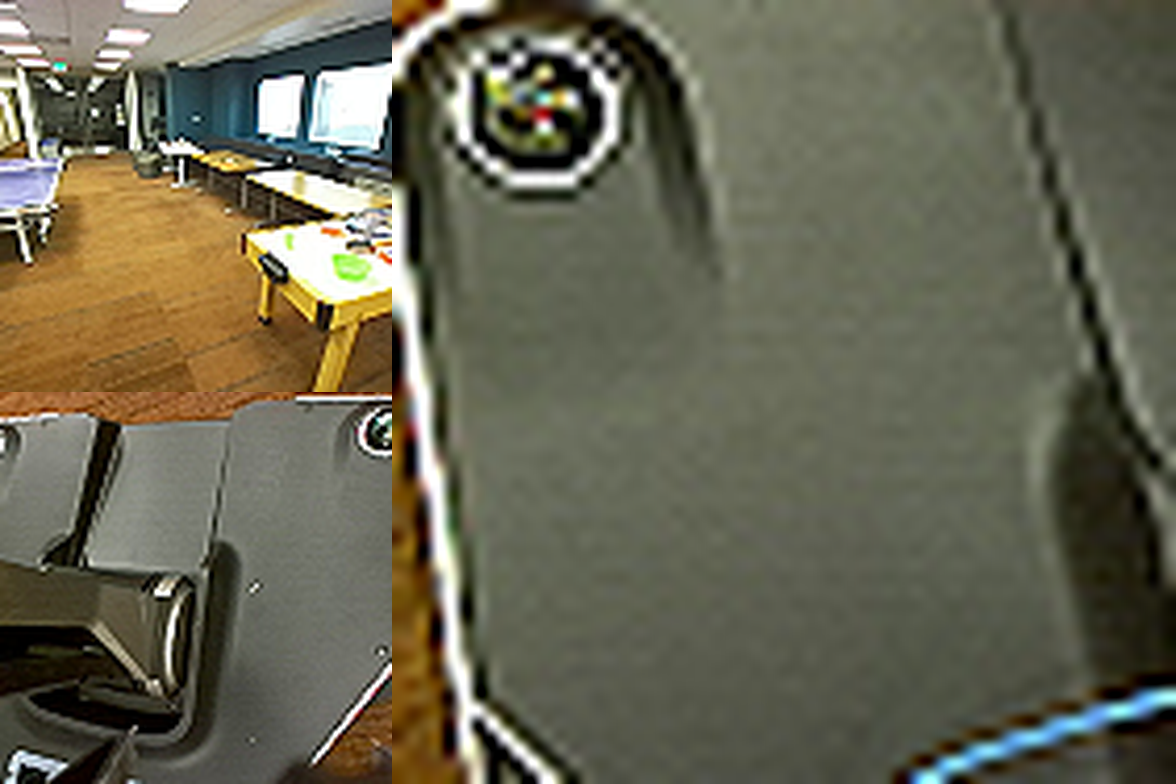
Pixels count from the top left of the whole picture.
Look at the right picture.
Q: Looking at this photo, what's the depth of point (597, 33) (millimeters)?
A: Close to 455 mm.
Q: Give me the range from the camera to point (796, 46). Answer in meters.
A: Approximately 0.457 m.
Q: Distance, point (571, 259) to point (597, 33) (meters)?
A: My estimate is 0.084 m.
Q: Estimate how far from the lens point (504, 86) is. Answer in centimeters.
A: 44.8 cm from the camera.
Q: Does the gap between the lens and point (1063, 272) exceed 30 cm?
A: yes
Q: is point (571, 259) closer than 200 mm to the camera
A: no
